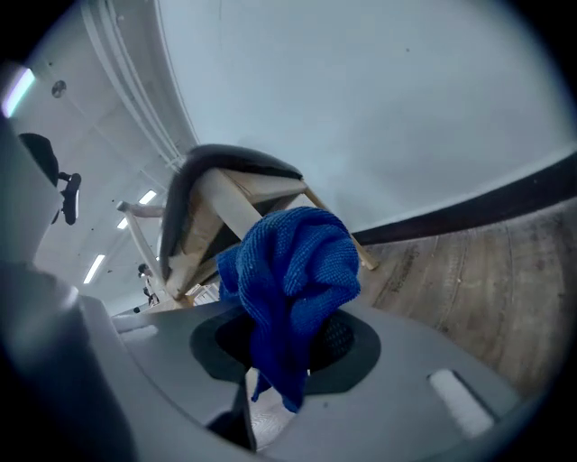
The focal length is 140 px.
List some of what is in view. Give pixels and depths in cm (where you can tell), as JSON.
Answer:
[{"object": "pale chair leg", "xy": [237, 215], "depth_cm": 12.1}, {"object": "blue cloth", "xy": [294, 272]}]

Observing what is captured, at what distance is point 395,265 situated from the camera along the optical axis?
351mm

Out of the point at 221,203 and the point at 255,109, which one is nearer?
the point at 221,203

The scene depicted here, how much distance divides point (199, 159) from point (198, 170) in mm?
12

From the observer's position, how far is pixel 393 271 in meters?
0.343

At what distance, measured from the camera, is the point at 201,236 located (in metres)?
0.139

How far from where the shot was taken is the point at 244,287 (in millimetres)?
63

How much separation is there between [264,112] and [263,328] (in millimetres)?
653

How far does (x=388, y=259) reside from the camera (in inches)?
15.71

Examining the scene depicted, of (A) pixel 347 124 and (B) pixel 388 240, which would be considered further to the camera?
(B) pixel 388 240

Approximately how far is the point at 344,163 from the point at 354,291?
0.426m

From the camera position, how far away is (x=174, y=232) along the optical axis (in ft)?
0.461

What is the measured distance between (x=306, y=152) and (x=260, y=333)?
539mm

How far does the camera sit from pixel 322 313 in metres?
0.067

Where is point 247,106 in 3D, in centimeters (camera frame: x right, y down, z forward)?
(-18.4, -55.2, 47.7)

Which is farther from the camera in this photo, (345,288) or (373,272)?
(373,272)

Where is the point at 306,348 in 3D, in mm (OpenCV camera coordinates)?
(11, 75, 70)

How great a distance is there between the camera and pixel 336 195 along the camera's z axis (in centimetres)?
52.2
